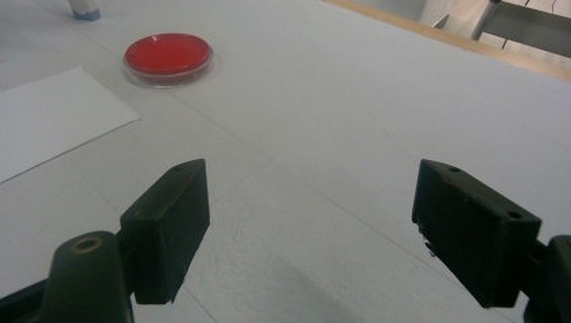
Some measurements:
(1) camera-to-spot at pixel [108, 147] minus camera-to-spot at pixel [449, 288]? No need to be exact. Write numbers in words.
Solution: Five centimetres.
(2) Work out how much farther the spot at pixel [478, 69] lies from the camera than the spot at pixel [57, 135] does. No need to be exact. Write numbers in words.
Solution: Eleven centimetres.
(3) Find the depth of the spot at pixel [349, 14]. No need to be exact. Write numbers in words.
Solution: Forty centimetres.
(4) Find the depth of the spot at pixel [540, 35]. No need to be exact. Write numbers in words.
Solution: One hundred thirty-one centimetres.
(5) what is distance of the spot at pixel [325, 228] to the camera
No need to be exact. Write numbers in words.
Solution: Seventeen centimetres.
